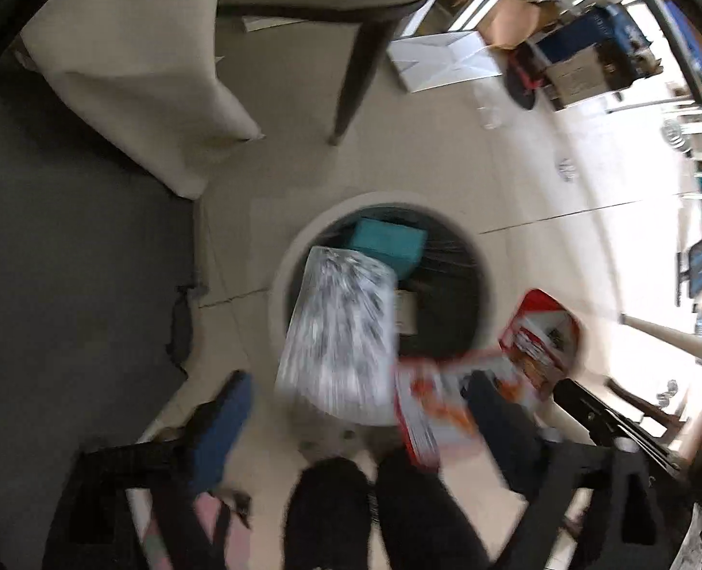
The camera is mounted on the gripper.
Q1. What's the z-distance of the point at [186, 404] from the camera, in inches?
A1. I'd say 20.7 in.

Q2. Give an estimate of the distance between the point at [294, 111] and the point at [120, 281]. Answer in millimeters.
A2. Close to 405 mm.

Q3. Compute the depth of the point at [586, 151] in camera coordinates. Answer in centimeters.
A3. Estimated at 57.5 cm.

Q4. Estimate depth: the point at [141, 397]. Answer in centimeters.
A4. That's 29.3 cm.

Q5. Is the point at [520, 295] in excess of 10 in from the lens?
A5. Yes

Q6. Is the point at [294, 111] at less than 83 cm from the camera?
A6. Yes

